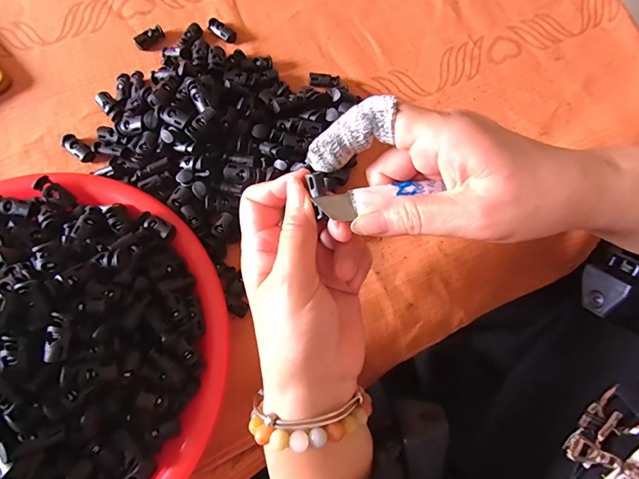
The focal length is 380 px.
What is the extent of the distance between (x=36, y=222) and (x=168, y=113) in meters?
0.121

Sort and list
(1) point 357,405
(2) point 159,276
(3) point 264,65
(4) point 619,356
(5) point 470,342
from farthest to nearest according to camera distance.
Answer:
(5) point 470,342 > (3) point 264,65 > (4) point 619,356 > (2) point 159,276 > (1) point 357,405

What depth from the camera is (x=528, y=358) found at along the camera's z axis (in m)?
0.336

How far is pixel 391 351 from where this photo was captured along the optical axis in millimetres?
298

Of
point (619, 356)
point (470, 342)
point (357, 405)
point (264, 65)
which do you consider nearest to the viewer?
point (357, 405)

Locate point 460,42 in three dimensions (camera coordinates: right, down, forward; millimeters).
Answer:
(134, -189, 360)

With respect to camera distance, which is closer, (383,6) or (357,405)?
(357,405)

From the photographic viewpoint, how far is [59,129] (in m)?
0.324

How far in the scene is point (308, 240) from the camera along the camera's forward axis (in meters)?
0.201

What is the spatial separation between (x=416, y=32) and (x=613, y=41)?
0.190 metres

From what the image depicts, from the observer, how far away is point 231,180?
0.940 ft

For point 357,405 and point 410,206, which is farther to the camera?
point 357,405

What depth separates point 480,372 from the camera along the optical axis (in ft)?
1.168

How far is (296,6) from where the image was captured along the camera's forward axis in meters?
0.365

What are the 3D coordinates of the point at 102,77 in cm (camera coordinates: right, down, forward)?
(-19.5, -14.6, 34.0)

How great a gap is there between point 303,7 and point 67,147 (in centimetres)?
24.9

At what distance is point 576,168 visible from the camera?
0.572ft

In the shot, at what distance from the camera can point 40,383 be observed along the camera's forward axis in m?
0.207

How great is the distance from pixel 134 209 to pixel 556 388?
1.187 ft

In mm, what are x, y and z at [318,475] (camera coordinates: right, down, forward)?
(0, 126, 202)

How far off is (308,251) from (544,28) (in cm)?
35.2

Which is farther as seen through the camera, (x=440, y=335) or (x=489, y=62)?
(x=489, y=62)

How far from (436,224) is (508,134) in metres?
0.053
